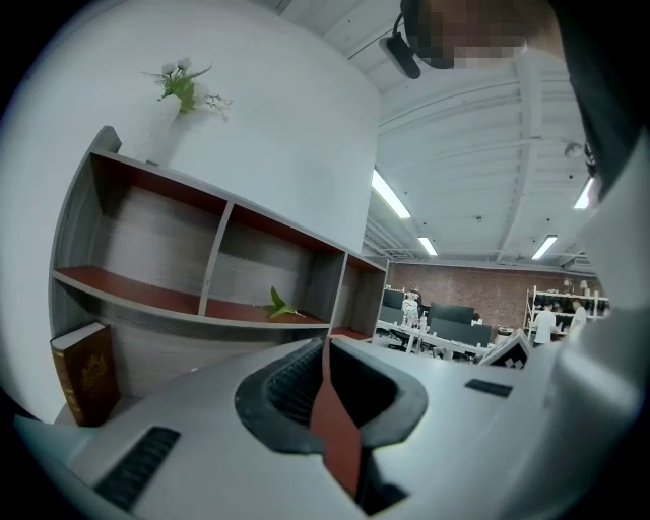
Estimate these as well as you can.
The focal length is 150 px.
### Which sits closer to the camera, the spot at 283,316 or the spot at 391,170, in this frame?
Of the spot at 283,316 and the spot at 391,170, the camera is closer to the spot at 283,316.

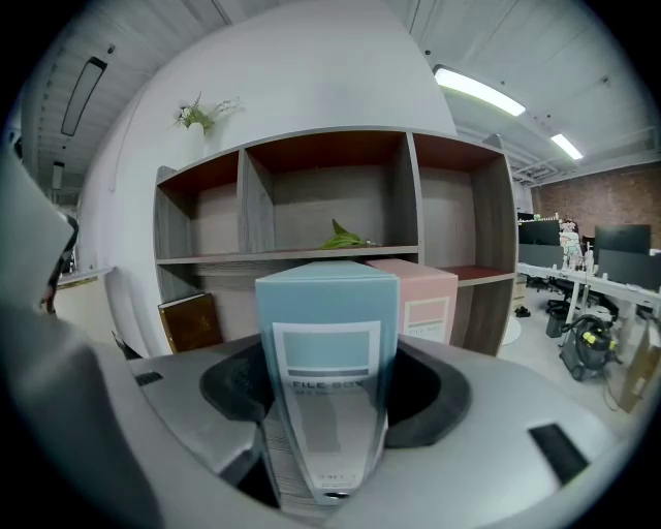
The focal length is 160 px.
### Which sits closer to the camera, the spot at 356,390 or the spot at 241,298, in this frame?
Of the spot at 356,390 and the spot at 241,298, the camera is closer to the spot at 356,390.

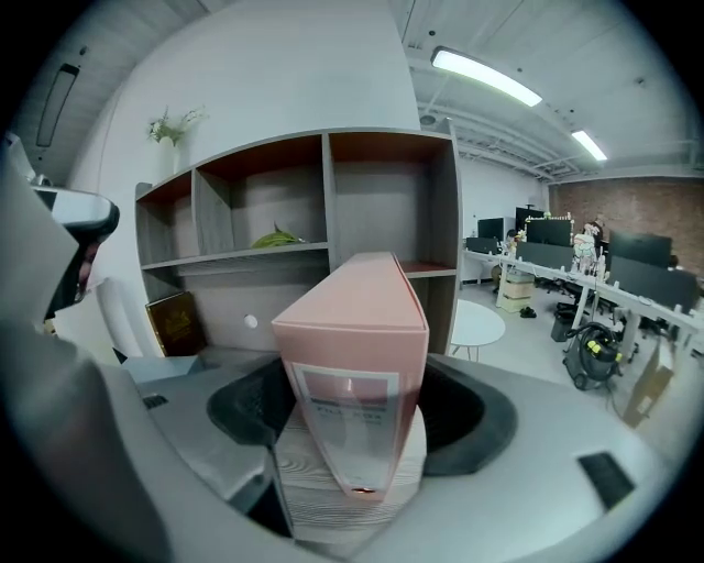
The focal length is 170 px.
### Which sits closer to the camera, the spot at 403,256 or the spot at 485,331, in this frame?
Of the spot at 403,256 and the spot at 485,331, the camera is closer to the spot at 403,256.

